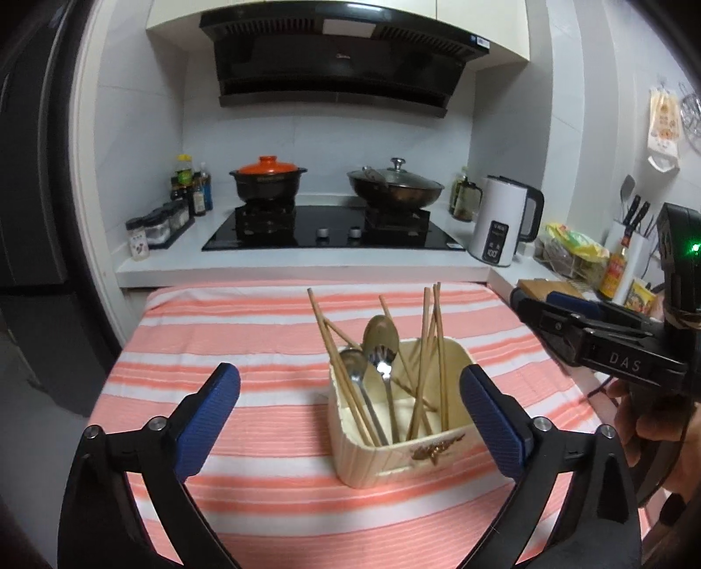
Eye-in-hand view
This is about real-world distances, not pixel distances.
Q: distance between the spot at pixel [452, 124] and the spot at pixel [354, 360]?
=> 1.158 m
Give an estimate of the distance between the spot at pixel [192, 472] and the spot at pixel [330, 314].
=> 0.472 m
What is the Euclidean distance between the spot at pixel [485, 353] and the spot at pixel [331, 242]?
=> 0.467 m
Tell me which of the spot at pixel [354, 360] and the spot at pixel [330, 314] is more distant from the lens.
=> The spot at pixel [330, 314]
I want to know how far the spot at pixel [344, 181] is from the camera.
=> 1.067 m
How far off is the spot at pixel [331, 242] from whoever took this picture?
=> 0.712 m
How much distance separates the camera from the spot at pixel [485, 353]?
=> 0.457 m
